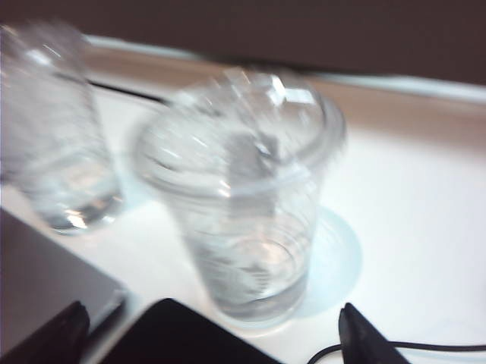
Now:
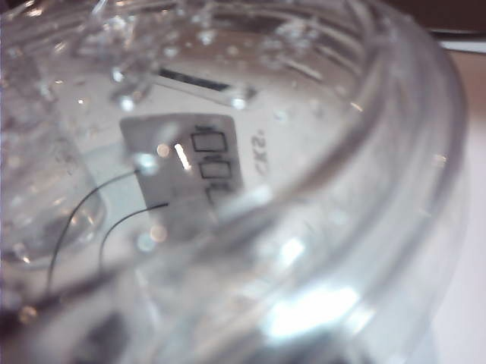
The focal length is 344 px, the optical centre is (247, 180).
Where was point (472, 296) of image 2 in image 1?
[355, 223]
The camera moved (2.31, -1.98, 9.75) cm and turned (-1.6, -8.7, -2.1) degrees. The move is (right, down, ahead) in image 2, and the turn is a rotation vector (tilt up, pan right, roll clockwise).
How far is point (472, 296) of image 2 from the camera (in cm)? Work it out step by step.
Same point in image 1: (355, 223)
Lens distortion: small
Without the rotation = (355, 223) rotated by (1.6, 8.7, 2.1) degrees = (414, 221)
Parallax in y = 221 − 296 = -75 px
Pixels from centre = 221 − 180 = 41 px
Depth = (focal length × move down − pixels from centre × move ahead) ÷ parallax = (344 × (-1.98) − 41 × 9.75) ÷ (-75) = (-681.12 − 399.75) ÷ (-75) = -1080.87 ÷ (-75) = 14.4 cm
